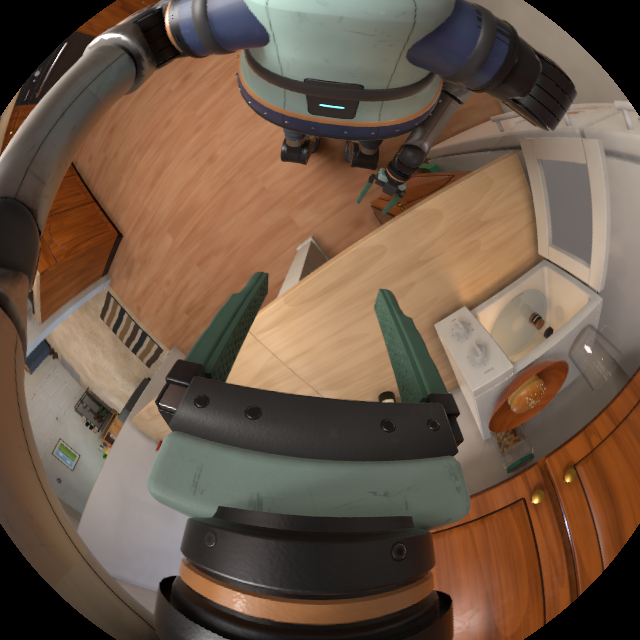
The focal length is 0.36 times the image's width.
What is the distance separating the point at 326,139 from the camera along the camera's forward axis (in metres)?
1.03

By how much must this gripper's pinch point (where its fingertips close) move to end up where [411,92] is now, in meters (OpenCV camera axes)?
(0.119, -0.278, 0.009)

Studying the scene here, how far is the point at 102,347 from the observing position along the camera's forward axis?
206.6 cm

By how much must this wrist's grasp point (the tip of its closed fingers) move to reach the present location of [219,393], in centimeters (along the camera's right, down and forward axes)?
(-3.1, 4.3, -10.9)

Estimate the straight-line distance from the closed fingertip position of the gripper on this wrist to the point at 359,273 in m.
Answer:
0.40

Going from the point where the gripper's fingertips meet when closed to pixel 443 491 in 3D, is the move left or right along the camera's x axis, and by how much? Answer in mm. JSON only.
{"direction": "right", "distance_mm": 28}

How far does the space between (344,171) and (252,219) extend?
25.23 inches

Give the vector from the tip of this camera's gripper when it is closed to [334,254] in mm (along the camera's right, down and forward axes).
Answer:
(91, -400, 1264)

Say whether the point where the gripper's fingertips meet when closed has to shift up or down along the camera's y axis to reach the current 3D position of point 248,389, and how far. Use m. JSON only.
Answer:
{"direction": "down", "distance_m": 0.042}

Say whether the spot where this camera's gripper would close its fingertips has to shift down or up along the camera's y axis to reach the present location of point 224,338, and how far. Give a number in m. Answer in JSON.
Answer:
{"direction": "down", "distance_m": 0.030}

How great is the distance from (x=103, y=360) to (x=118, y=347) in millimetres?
726

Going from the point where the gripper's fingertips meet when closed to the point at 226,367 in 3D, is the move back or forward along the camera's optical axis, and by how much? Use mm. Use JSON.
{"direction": "back", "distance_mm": 73}

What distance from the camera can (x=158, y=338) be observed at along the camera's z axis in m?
1.89

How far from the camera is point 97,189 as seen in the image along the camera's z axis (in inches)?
41.55

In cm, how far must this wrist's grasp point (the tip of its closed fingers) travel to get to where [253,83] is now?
36.8

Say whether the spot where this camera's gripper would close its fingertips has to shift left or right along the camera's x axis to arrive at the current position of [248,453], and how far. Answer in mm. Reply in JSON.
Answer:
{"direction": "left", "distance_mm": 19}

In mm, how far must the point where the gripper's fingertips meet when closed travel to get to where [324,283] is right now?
403

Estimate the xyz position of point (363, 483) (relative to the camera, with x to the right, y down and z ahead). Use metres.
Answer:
(0.010, 0.037, 0.042)

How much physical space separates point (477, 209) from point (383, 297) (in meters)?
0.52

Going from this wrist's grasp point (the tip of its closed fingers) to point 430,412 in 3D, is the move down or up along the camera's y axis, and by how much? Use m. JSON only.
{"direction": "down", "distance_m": 0.051}
